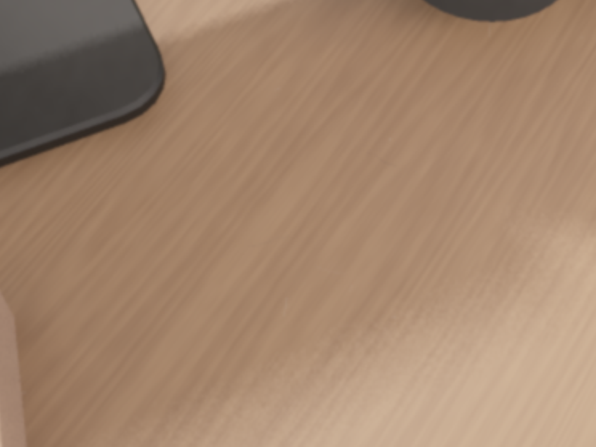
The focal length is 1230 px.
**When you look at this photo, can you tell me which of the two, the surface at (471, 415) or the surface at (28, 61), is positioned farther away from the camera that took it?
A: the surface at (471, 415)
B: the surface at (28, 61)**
B

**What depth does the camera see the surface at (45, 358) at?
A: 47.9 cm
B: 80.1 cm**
A

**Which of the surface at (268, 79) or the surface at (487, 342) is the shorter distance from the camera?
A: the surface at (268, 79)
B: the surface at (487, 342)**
B

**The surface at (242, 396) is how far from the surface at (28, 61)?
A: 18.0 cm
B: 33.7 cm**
A

